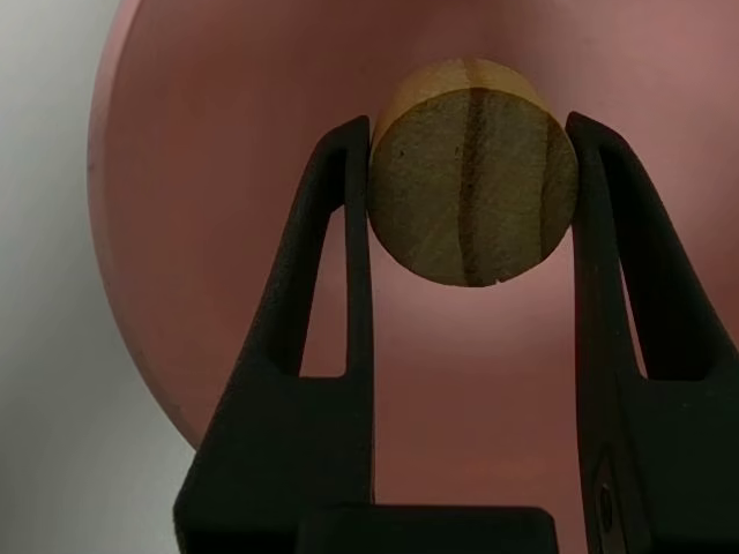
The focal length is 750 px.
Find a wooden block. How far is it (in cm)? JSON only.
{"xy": [475, 176], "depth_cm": 10.7}
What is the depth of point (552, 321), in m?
0.194
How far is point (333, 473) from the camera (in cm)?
7.0
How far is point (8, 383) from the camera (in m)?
0.205
